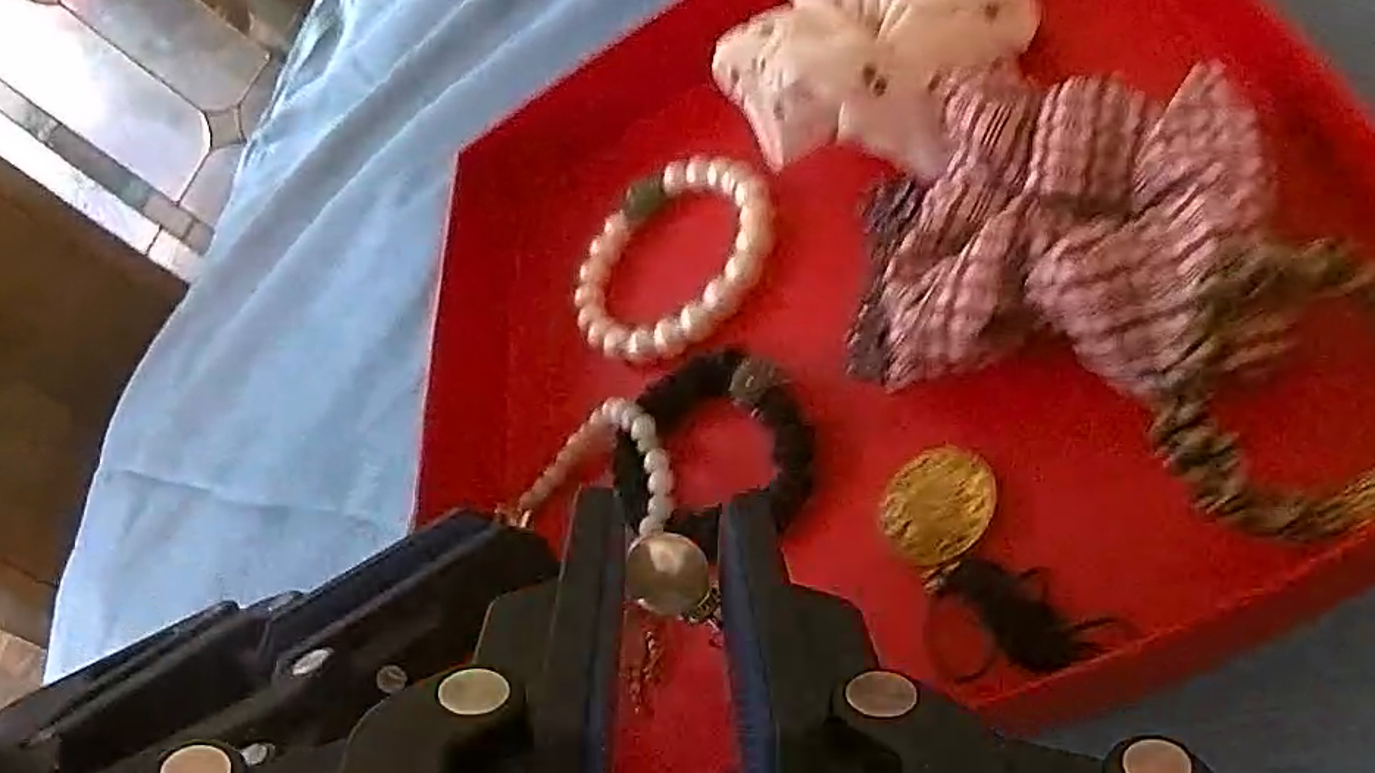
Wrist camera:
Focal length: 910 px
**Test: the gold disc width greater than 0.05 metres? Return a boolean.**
false

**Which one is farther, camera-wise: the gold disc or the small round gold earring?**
the gold disc

